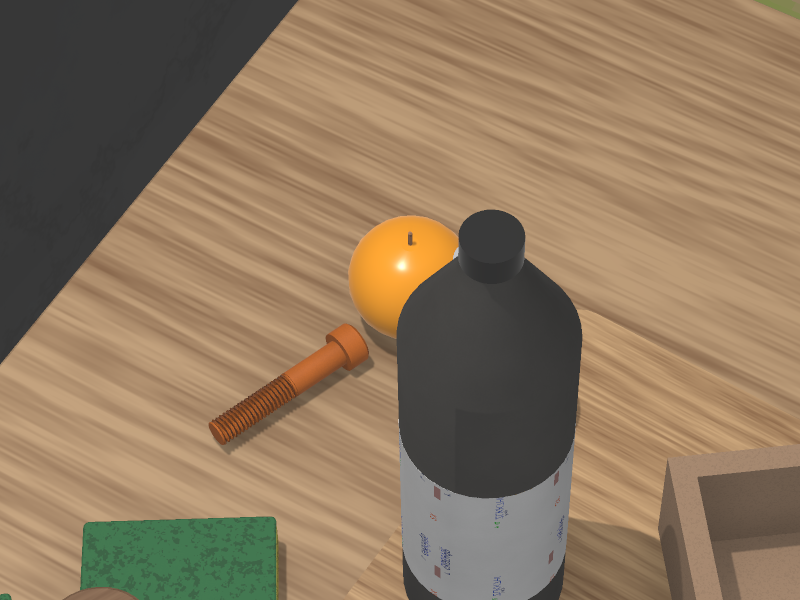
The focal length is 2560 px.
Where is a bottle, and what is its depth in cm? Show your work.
Location: (487, 422)
Endpoints: (398, 404), (576, 404)
Span in the image = 576 - 398 = 178 px
Actual span: about 8.6 cm
Depth = focal length * actual span / span in the image = 2560 * 8.6 / 178 = 123.7 cm
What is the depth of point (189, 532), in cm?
139.0
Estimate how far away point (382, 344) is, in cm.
149.1
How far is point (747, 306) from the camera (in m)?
1.50
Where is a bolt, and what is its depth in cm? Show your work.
Location: (293, 382)
Endpoints: (214, 435), (361, 337)
Span in the image = sqrt((361 - 214)^2 + (435 - 337)^2) = 177 px
Actual span: about 10.3 cm
Depth = focal length * actual span / span in the image = 2560 * 10.3 / 177 = 149.0 cm
